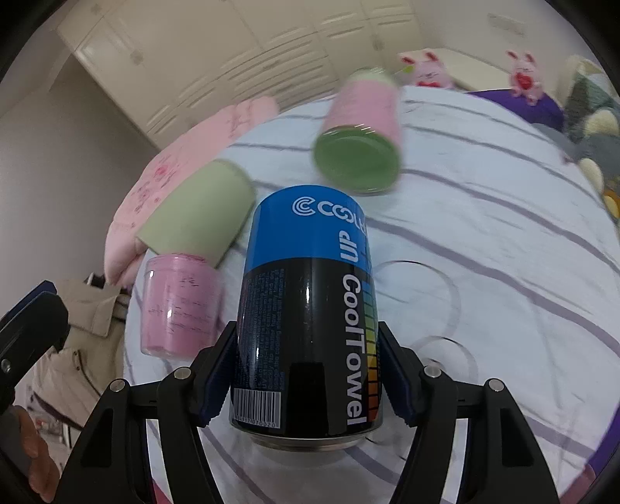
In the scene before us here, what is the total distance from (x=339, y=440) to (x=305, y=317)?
46 millimetres

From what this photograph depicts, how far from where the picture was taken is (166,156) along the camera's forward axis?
3.615ft

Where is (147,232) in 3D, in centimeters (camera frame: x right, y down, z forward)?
(-12.9, -2.7, 16.2)

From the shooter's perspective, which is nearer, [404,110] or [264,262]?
[264,262]

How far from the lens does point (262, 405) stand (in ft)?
0.225

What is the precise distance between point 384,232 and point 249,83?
185.9cm

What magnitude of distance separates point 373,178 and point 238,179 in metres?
0.115

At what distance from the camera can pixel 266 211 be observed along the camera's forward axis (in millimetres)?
111

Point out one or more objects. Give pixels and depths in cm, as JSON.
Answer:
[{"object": "round striped table", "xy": [504, 233], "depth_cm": 11.8}]

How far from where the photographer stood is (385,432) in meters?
0.099

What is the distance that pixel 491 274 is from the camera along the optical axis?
0.370 feet

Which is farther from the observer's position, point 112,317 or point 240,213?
point 112,317

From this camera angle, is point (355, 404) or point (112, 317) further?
point (112, 317)

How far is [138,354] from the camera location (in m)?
0.204

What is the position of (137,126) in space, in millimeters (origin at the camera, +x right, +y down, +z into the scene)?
(-1453, -1204, 1418)

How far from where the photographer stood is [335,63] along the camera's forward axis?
1.273 m

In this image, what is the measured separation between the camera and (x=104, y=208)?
1.869 meters

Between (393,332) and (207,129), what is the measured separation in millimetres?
1329
